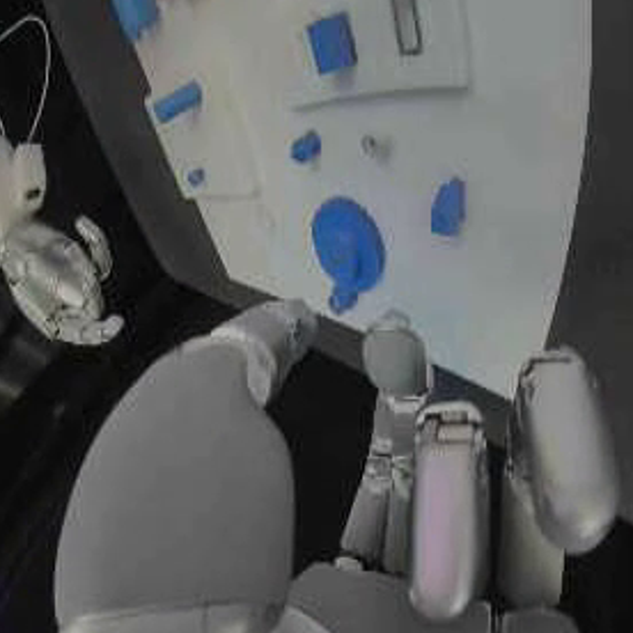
Operator: Could you check if the point at (290, 124) is closer to the camera than 400 millimeters? Return a boolean.
Robot: True
Operator: Could you check if the point at (370, 143) is closer to the camera than 86 millimeters? Return a boolean.
Robot: False
Operator: Could you check if the point at (379, 141) is closer to the camera than 85 millimeters? Return a boolean.
Robot: False
Operator: Could you check if the point at (505, 209) is closer to the camera than 200 millimeters? Return a boolean.
Robot: True
Operator: Could you check if the point at (237, 111) is closer to the camera than 500 millimeters? Return a boolean.
Robot: True
Operator: Could you check if the point at (319, 255) is closer to the camera than 300 millimeters? Return a boolean.
Robot: True
Operator: Measure the straight-line distance from the point at (290, 124) to the point at (441, 81).
Robot: Roughly 115 millimeters
Operator: Estimate the distance between the camera and the point at (441, 81).
Robot: Roughly 126 millimeters
